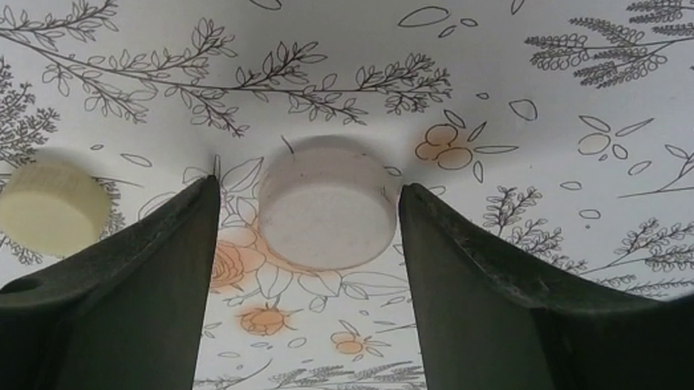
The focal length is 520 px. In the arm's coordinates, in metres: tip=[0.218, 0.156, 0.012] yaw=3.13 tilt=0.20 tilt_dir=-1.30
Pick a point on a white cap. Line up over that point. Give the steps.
White cap: at (328, 202)
Going straight down, the gripper lands at: (308, 191)
Error right in the image: about 0.006 m
Error up in the image: about 0.005 m, ignoring height (the point only appears below the landing spot because of the viewpoint)
Image right, in the arm's axes = (cos(yaw), sin(yaw)) = (cos(3.13), sin(3.13)) = (-1.000, 0.012)
Image up, in the arm's axes = (-sin(yaw), cos(yaw)) = (-0.012, -1.000)
Move = error right * image right + error up * image up = 0.006 * (-1.000, 0.012) + 0.005 * (-0.012, -1.000) = (-0.006, -0.005) m
Goal = tip + move = (0.218, 0.156) + (-0.006, -0.005) = (0.212, 0.151) m
Length of the move = sqrt((-0.006)^2 + (-0.005)^2) = 0.008 m
Lined up already (within 0.02 m)? 0.008 < 0.02, so yes
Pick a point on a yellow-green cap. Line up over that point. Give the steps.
Yellow-green cap: at (49, 206)
Going straight down, the gripper lands at: (308, 191)
Error right in the image: about -0.072 m
Error up in the image: about -0.001 m
Image right, in the arm's axes = (cos(yaw), sin(yaw)) = (cos(3.13), sin(3.13)) = (-1.000, 0.012)
Image up, in the arm's axes = (-sin(yaw), cos(yaw)) = (-0.012, -1.000)
Move = error right * image right + error up * image up = -0.072 * (-1.000, 0.012) + (-0.001) * (-0.012, -1.000) = (0.072, 0.000) m
Goal = tip + move = (0.218, 0.156) + (0.072, 0.000) = (0.290, 0.156) m
Length of the move = sqrt(0.072^2 + 0.000^2) = 0.072 m
Lined up already (within 0.02 m)? 0.072 >= 0.02, so no
